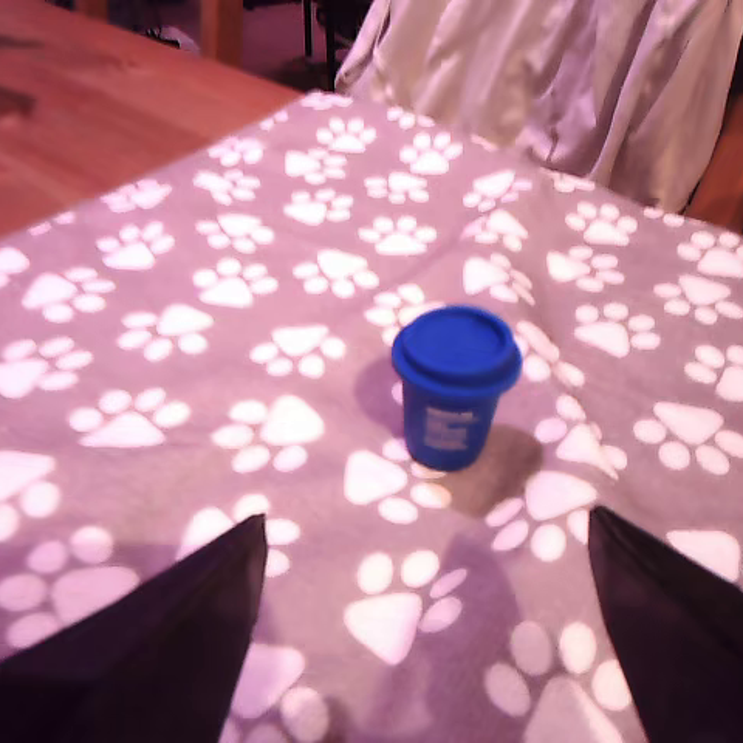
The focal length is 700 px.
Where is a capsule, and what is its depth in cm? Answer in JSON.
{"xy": [454, 384], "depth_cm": 18.2}
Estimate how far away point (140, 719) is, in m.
0.082
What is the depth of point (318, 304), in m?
0.269
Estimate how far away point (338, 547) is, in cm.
18.6
